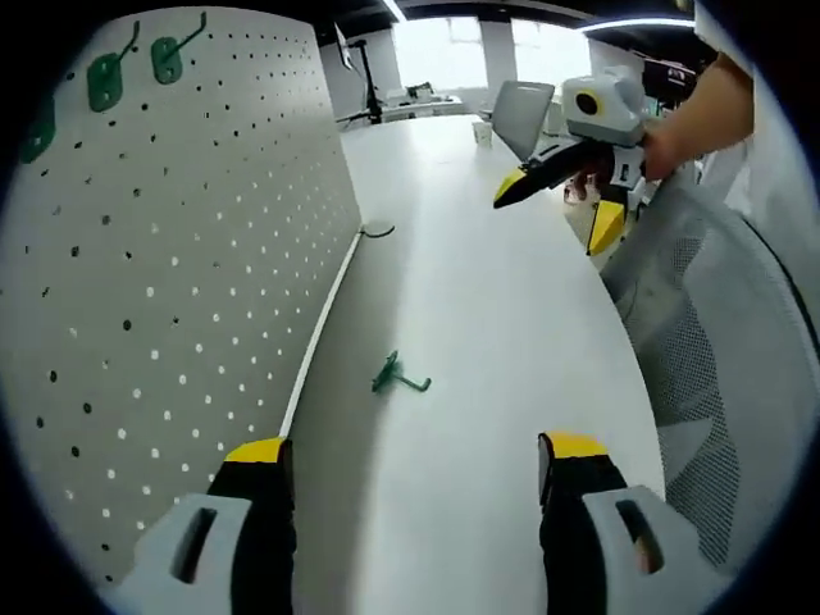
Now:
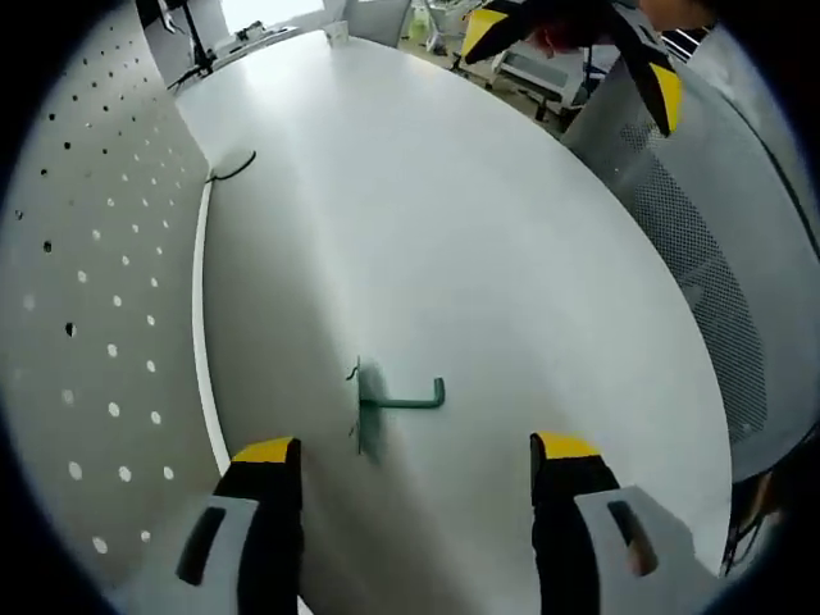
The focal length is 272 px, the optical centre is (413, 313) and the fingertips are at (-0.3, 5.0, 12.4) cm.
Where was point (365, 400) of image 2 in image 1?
[387, 369]
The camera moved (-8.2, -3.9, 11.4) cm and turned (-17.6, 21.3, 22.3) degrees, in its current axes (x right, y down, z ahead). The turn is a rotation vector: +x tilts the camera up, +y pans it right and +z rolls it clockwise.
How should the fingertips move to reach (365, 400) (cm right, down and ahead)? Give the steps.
Same point in image 1: (387, 369)
Lens distortion: small
Without the rotation = (387, 369) rotated by (17.6, -21.3, -22.3) degrees = (289, 314)
Shift in y = 314 − 400 = -86 px
Pixels from centre = 314 − 313 = 1 px
Depth = (focal length × move down − pixels from centre × move ahead) / shift = (272 × (-3.9) − 1 × 11.4) / (-86) = (-1060.8 − 11.4) / (-86) = -1072.2 / (-86) = 12.5 cm
Right of the camera ≈ -2.3 cm
Down from the camera ≈ 4.2 cm
Offset = (right, down, depth) − fingertips = (-2.3, 4.2, 12.5) − (-0.3, 5.0, 12.4) = (-2.0, -0.8, 0.1) cm
Between the fingers? maybe
